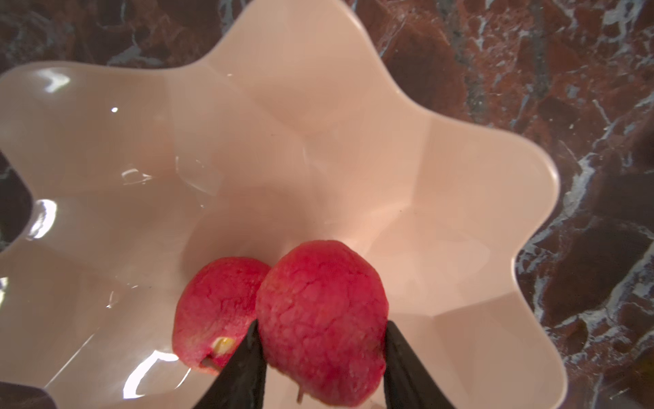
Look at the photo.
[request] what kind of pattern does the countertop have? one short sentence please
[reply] it has a marbled pattern with pale veins running through it.
[request] Estimate the distance between the camera and point (328, 278). Round it.
[reply] Roughly 0.08 m.
[request] camera to point (571, 321) longer than camera to the fruit bowl at (319, 142)?
[reply] Yes.
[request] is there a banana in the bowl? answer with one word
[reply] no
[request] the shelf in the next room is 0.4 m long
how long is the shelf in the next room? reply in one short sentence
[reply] the shelf in the next room is 0.4 m long.
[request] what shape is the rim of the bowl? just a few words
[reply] wavy, with rounded points
[request] Estimate the true distance between point (571, 321) and the fruit bowl at (319, 142). Round it.
[reply] Roughly 0.23 m.
[request] For this image, determine the depth of point (352, 135). Round it.
[reply] Roughly 0.11 m.
